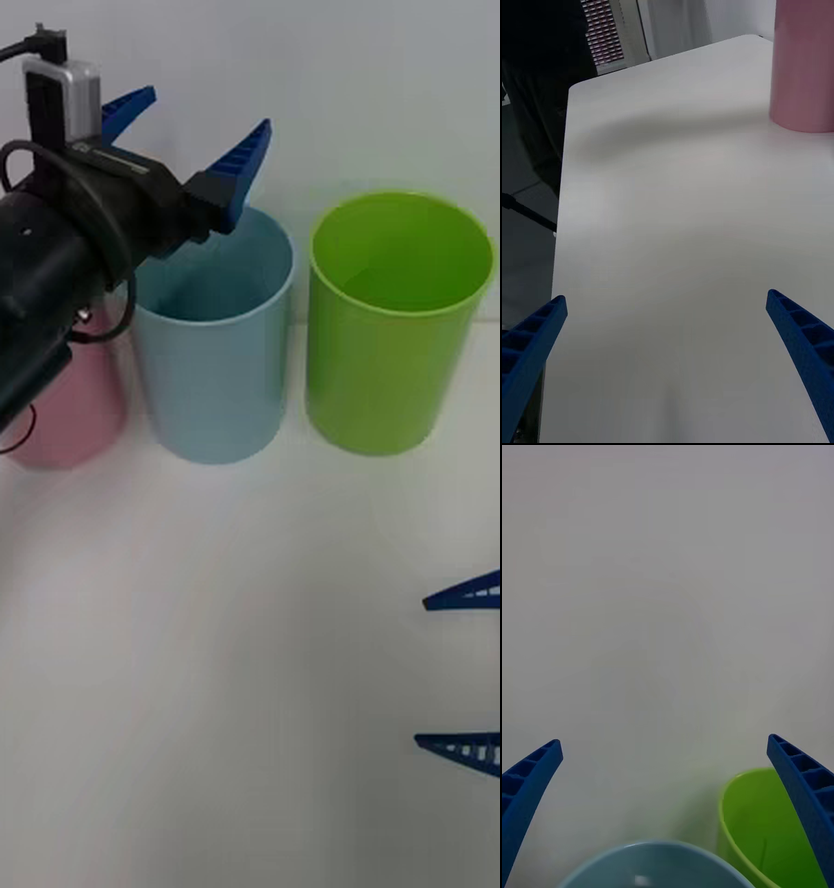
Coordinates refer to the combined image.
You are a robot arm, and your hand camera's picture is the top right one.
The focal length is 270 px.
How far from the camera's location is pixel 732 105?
0.543m

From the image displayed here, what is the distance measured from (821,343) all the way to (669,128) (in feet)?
1.572

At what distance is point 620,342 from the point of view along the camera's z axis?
257 mm

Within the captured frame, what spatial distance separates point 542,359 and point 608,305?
16.5cm

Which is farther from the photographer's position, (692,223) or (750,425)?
(692,223)

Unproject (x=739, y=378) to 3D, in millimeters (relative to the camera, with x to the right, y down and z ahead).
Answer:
(60, 126, 219)

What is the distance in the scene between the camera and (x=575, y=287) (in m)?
0.309

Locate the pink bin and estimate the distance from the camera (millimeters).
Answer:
[803,66], 371 millimeters

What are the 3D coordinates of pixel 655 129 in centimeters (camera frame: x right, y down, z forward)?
(-2.0, -18.6, 53.6)

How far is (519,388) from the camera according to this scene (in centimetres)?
10.2

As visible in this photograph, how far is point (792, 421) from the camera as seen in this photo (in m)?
0.195

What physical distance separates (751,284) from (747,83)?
1.670 ft

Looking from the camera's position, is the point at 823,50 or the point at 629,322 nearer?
the point at 629,322

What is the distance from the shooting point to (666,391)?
0.732 feet

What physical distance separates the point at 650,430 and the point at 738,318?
0.379 ft

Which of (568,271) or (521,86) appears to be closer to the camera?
(568,271)

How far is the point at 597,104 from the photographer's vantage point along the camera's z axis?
68.2cm

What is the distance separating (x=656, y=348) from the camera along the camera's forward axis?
9.75 inches
